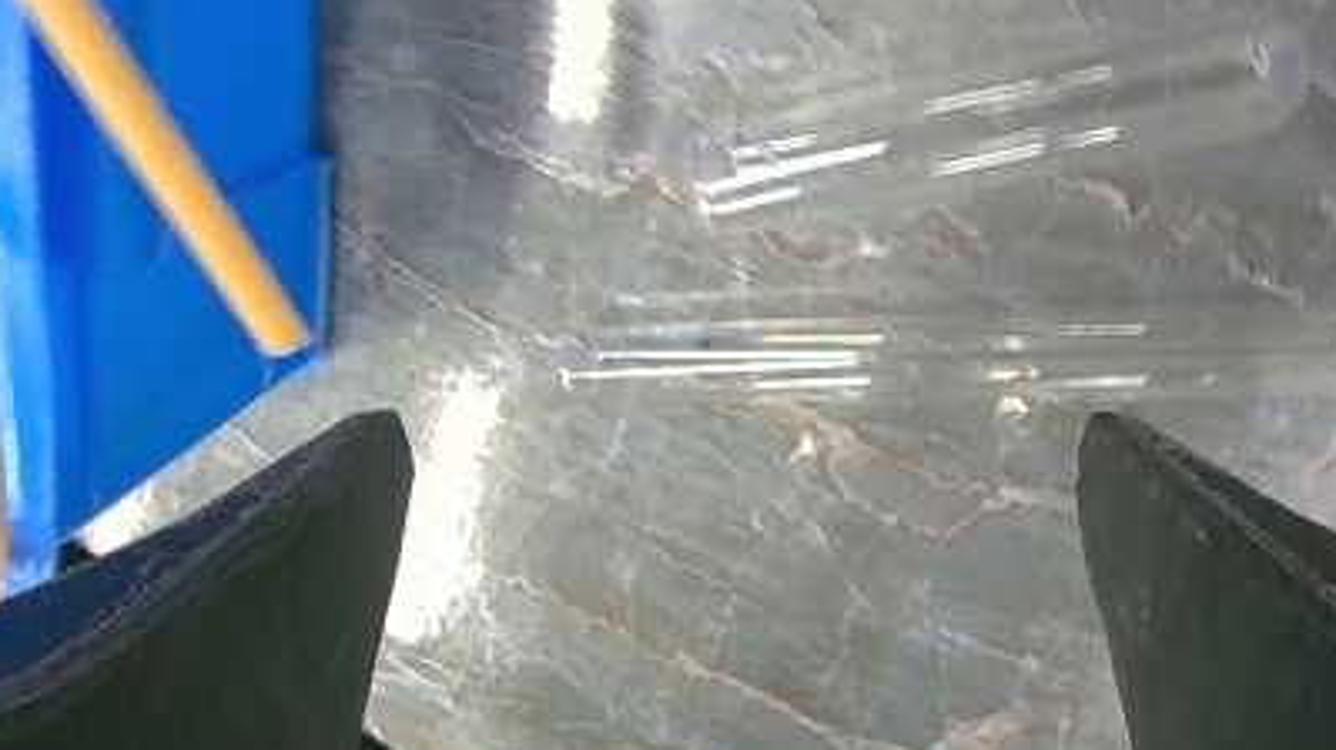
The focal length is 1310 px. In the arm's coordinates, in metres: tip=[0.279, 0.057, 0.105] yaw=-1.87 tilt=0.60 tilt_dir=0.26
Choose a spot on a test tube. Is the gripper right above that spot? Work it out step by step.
Test tube: at (1056, 105)
Where the gripper would land: (924, 196)
Error right in the picture ≈ 0.023 m
Error up in the picture ≈ 0.018 m
Picture right, in the arm's axes = (cos(yaw), sin(yaw)) = (cos(-1.87), sin(-1.87)) = (-0.295, -0.956)
Picture up, in the arm's axes = (-sin(yaw), cos(yaw)) = (0.956, -0.295)
Move = error right × picture right + error up × picture up = 0.023 × (-0.295, -0.956) + 0.018 × (0.956, -0.295) = (0.010, -0.027) m
Target = tip + move = (0.279, 0.057) + (0.010, -0.027) = (0.289, 0.030) m
Length of the move = √(0.010² + (-0.027)²) = 0.029 m
Lined up (within 0.02 m)? 0.029 ≥ 0.02, so no
